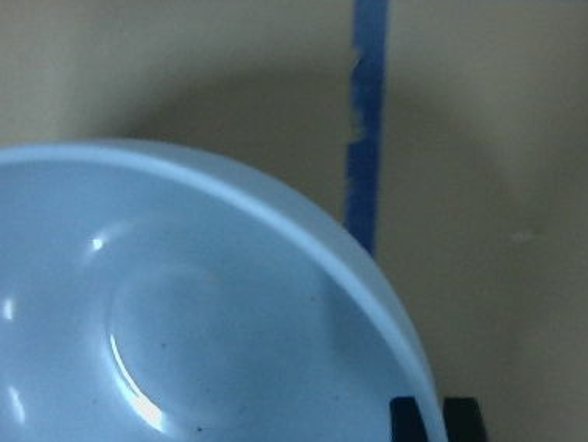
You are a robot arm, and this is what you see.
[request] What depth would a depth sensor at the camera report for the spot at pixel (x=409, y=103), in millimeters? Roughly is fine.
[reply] 203 millimeters.
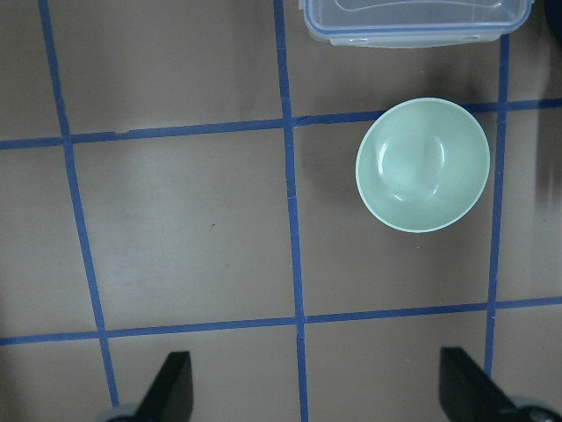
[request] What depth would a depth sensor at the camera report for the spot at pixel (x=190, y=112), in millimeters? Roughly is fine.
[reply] 446 millimeters.
